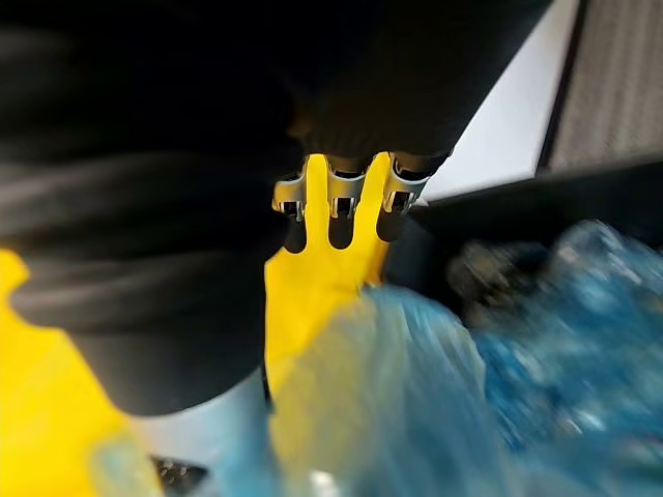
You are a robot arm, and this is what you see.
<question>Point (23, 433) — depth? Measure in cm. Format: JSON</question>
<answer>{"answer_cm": 17.7}</answer>
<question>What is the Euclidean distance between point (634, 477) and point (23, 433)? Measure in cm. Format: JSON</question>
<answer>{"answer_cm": 32.3}</answer>
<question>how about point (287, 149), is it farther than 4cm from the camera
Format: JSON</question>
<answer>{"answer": true}</answer>
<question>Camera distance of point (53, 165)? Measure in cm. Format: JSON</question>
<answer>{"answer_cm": 3.5}</answer>
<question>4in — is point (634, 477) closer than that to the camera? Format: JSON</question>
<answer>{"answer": false}</answer>
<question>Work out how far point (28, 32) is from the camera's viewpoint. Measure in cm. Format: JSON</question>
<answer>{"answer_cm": 3.0}</answer>
